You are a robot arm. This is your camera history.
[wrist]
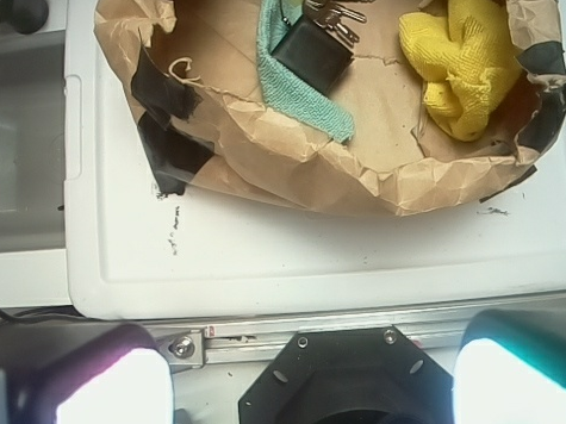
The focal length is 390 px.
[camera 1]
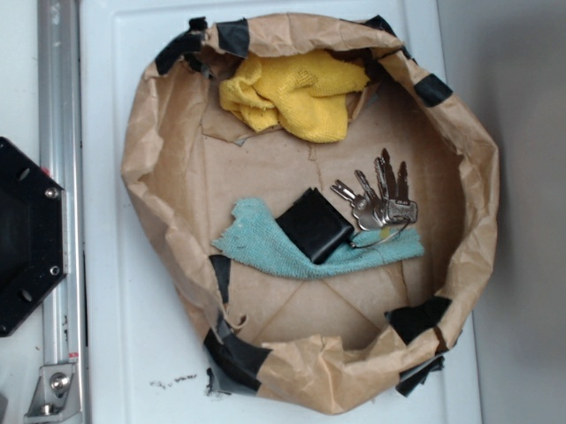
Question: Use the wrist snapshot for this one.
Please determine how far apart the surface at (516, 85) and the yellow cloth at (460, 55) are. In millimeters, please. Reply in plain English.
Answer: About 40 mm apart.

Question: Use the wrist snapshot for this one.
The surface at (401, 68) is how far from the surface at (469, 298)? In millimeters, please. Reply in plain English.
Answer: Roughly 182 mm in a straight line.

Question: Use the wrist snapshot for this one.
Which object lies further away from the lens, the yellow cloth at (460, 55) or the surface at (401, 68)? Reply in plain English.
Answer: The surface at (401, 68), by depth.

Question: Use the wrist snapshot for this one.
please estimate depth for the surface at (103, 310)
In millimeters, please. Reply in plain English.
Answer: The depth is 303 mm.

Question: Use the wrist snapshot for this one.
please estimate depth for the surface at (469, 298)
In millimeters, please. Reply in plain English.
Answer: The depth is 290 mm.

